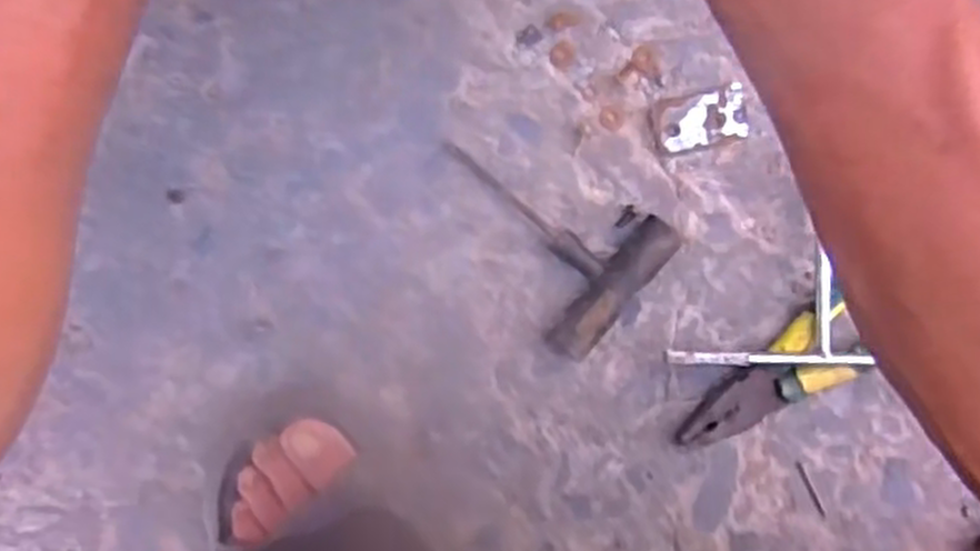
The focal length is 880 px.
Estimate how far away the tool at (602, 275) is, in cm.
51.4
